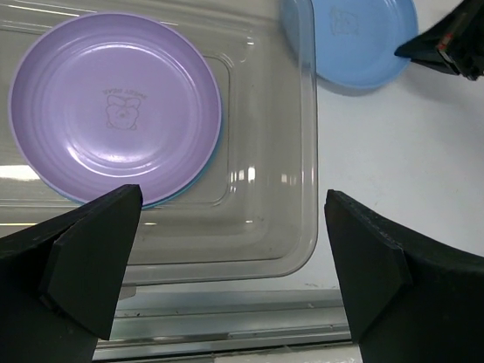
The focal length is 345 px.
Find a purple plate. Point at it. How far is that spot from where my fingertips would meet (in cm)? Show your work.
Where the fingertips would meet: pixel (230, 195), depth ~ 14.9 cm
Purple plate: pixel (115, 105), depth ~ 34.3 cm
Forward = object depth - fingertip depth = 34.3 - 14.9 = 19.4 cm
Right of the fingertips ~ -12.3 cm
Down from the fingertips ~ -6.8 cm
Distance = sqrt(forward**2 + right**2 + down**2) = sqrt(19.4**2 + (-12.3)**2 + (-6.8)**2) = 24.0 cm
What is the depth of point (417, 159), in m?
0.486
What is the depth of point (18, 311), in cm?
7.1
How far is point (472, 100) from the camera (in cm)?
53.4
